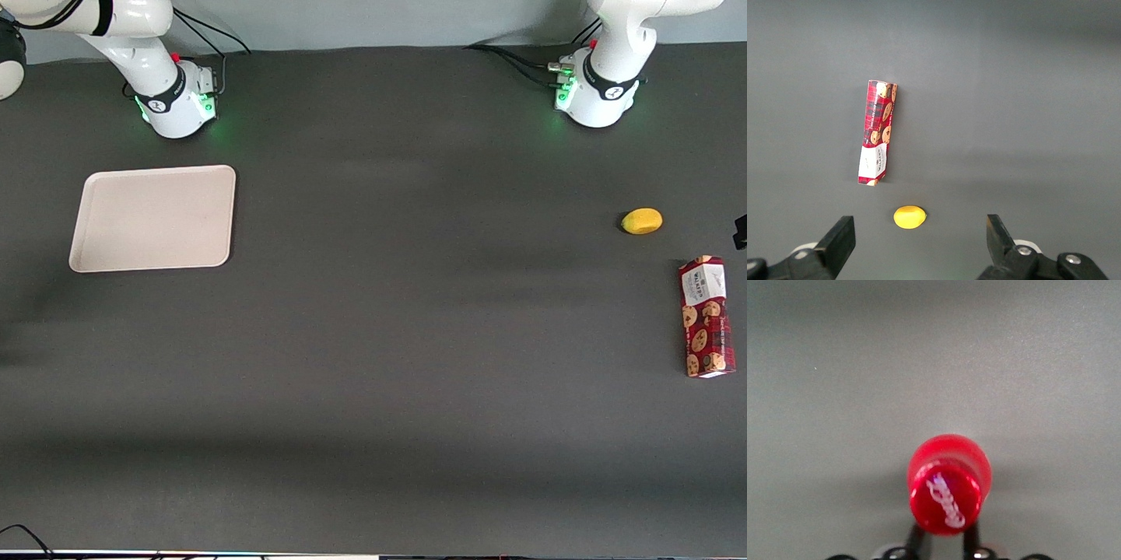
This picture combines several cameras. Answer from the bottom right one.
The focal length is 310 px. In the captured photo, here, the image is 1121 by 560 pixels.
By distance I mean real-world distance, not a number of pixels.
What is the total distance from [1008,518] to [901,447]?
0.398ft

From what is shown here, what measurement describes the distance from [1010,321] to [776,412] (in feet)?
0.774

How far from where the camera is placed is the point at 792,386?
0.994 feet

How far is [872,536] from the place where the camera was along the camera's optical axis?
0.301 m

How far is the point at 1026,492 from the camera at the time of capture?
0.934ft

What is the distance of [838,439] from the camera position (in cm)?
30.1

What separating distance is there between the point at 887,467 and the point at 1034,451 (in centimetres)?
14.0

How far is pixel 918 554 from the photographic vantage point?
15.2 cm

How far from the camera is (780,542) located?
0.310 meters

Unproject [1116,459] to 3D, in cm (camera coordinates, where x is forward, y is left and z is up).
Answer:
(27.5, -17.1, -3.7)

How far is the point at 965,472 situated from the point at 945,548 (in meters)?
0.178

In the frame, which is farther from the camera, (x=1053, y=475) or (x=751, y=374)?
(x=751, y=374)

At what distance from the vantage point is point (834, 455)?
30.2 cm

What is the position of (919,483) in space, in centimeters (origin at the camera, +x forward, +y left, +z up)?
(14.4, 0.6, -2.9)

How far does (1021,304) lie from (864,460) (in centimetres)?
20.7

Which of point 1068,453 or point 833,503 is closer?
point 1068,453

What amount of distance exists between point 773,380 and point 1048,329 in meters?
0.262

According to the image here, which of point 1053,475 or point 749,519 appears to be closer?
point 1053,475

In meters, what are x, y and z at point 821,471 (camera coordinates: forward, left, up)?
(0.303, 0.107, -0.049)

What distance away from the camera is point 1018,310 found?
280 millimetres

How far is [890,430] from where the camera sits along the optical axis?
0.295 meters
